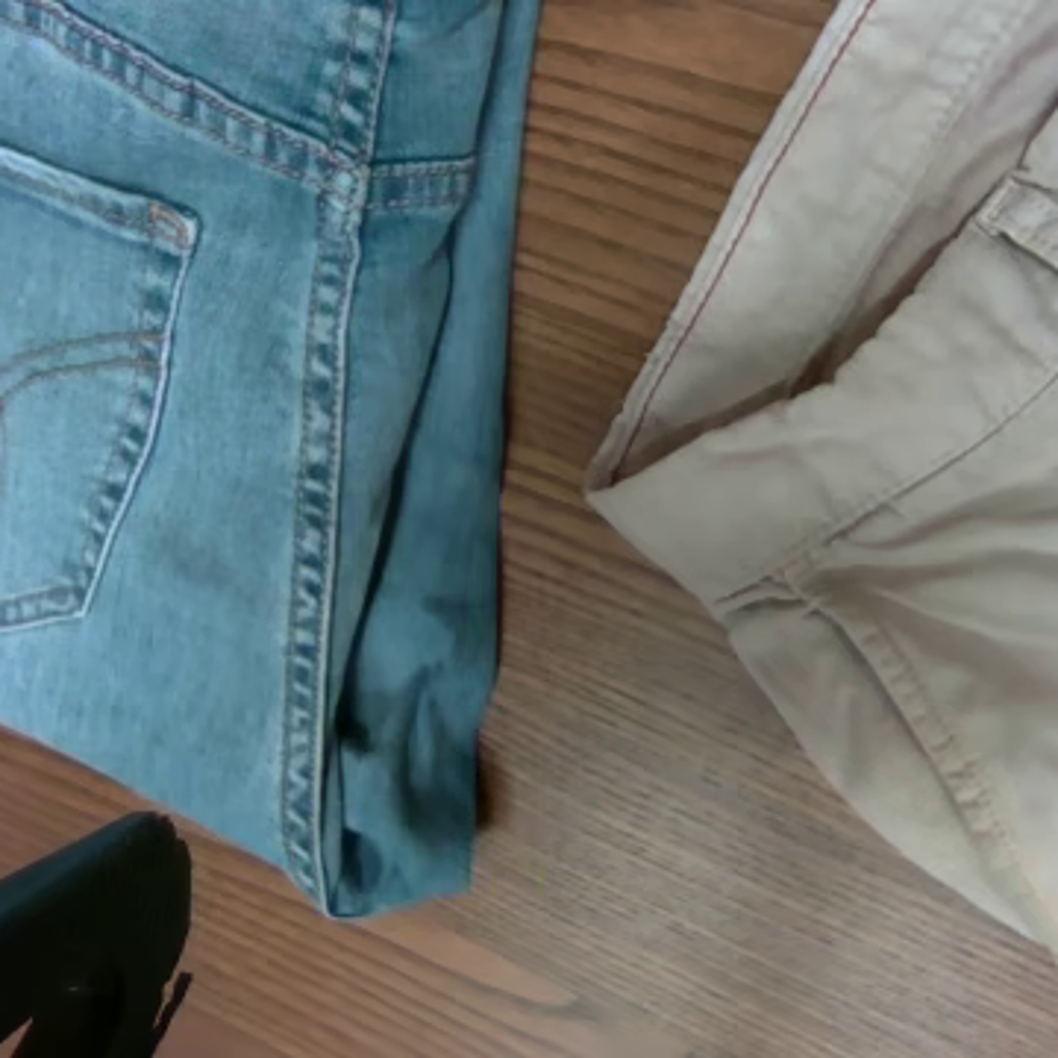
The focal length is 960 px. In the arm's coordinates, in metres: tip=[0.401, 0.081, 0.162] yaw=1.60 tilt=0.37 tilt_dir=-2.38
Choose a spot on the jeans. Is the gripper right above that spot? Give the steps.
Jeans: at (157, 216)
Where the gripper would land: (800, 550)
Offset right in the picture ≈ -0.158 m
Offset up in the picture ≈ 0.083 m
Picture right, in the arm's axes = (cos(yaw), sin(yaw)) = (cos(1.60), sin(1.60)) = (-0.029, 1.000)
Picture up, in the arm's axes = (-sin(yaw), cos(yaw)) = (-1.000, -0.029)
Move = offset right × picture right + offset up × picture up = -0.158 × (-0.029, 1.000) + 0.083 × (-1.000, -0.029) = (-0.078, -0.160) m
Target = tip + move = (0.401, 0.081) + (-0.078, -0.160) = (0.323, -0.079) m
Distance to move = √((-0.078)² + (-0.160)²) = 0.178 m
Lined up (within 0.02 m)? 0.178 ≥ 0.02, so no
